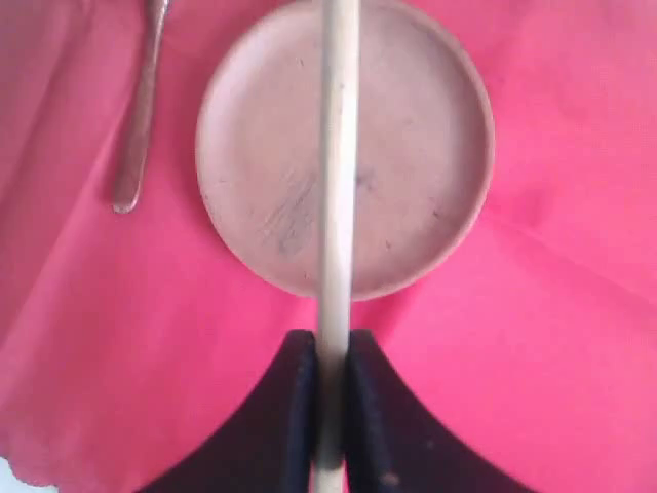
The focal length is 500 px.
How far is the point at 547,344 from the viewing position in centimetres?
25.5

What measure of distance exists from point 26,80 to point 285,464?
30.2 cm

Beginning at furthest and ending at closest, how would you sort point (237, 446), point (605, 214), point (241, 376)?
point (241, 376) → point (605, 214) → point (237, 446)

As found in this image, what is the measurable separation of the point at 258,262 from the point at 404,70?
0.123m

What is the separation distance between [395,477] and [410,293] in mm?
203

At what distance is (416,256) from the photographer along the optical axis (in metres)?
0.252

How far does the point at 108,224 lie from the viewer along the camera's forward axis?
0.939 ft

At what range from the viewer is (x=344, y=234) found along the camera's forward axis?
0.317 ft

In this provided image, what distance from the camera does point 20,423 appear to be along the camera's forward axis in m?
0.295

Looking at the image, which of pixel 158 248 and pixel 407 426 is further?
pixel 158 248

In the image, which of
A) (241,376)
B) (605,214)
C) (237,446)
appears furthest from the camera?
(241,376)

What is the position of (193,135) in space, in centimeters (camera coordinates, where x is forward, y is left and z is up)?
(27.9, 7.3, 5.0)

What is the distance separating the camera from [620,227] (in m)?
0.248

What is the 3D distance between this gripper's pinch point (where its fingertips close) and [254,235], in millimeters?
153

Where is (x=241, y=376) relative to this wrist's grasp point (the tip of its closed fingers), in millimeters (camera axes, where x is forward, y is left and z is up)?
(157, 48, -48)

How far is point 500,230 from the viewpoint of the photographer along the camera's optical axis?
256mm

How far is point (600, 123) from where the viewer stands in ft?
0.814

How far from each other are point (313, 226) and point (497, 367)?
0.386ft

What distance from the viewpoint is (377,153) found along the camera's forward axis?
25.9 cm

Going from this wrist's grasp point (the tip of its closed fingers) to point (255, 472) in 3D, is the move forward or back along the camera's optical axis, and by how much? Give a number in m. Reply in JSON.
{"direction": "back", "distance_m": 0.056}

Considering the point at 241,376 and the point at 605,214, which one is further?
the point at 241,376

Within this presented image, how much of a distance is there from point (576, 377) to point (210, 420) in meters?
0.192

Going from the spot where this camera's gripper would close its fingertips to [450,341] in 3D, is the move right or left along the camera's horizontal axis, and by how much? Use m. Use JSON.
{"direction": "right", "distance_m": 0.062}

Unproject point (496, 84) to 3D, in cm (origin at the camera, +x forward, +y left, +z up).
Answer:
(25.5, -8.5, 7.1)

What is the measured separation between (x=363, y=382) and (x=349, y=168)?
39 millimetres

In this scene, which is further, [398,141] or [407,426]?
[398,141]

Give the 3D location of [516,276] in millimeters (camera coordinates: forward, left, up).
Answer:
(256, -96, -25)
